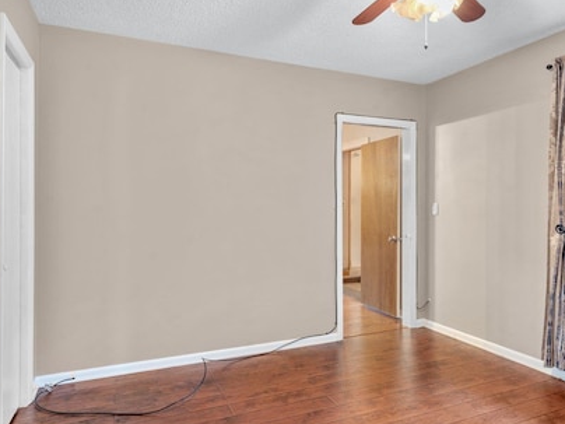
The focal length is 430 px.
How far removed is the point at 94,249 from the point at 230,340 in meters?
1.27

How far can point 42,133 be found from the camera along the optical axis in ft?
10.7

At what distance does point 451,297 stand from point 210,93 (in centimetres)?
288

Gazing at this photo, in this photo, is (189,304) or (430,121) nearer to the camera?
(189,304)

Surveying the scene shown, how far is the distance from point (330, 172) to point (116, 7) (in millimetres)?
2089

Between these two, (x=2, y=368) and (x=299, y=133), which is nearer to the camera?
(x=2, y=368)

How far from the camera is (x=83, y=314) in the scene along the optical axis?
3.34 meters

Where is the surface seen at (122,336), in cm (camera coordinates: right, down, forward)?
(-118, 94, 343)

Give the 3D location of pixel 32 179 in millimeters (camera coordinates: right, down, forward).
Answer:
(-1610, -212, 3073)

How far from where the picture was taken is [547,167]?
2.98 meters

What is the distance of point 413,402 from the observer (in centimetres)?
269

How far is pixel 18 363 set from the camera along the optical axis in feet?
9.61

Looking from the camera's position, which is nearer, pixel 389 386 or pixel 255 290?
pixel 389 386

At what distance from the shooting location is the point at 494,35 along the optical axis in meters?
3.03

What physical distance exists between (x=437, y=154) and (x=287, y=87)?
1646 mm

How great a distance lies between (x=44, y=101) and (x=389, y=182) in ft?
10.6

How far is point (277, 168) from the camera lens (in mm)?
3850

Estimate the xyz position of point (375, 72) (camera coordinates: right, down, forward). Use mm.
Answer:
(898, -1331, 4017)

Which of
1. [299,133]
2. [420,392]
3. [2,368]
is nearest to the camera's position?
[2,368]

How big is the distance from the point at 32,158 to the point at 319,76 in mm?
2353

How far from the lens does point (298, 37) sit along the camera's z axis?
10.7ft

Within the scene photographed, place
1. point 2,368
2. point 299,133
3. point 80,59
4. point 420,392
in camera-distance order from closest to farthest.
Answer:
point 2,368, point 420,392, point 80,59, point 299,133

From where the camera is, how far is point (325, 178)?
401 centimetres
